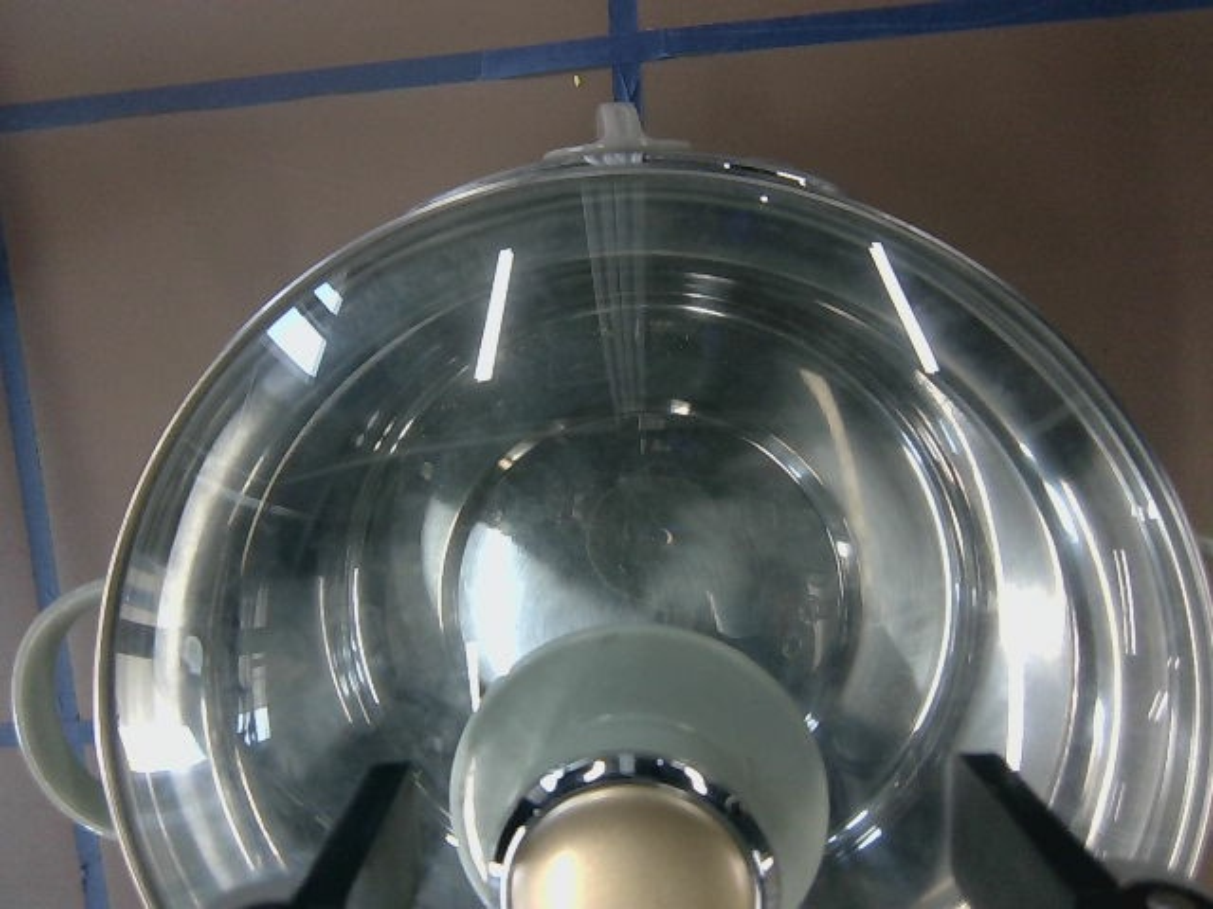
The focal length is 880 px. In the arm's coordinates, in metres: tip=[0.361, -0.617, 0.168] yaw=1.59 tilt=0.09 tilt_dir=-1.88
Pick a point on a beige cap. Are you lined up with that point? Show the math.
Beige cap: pixel (633, 856)
Going straight down, the gripper lands at: (677, 777)
Error right in the image ≈ -0.006 m
Error up in the image ≈ 0.001 m
Image right, in the arm's axes = (cos(yaw), sin(yaw)) = (cos(1.59), sin(1.59)) = (-0.019, 1.000)
Image up, in the arm's axes = (-sin(yaw), cos(yaw)) = (-1.000, -0.019)
Move = error right × image right + error up × image up = -0.006 × (-0.019, 1.000) + 0.001 × (-1.000, -0.019) = (-0.001, -0.006) m
Target = tip + move = (0.361, -0.617) + (-0.001, -0.006) = (0.360, -0.623) m
Distance to move = √((-0.001)² + (-0.006)²) = 0.006 m
Lined up (within 0.02 m)? 0.006 < 0.02, so yes
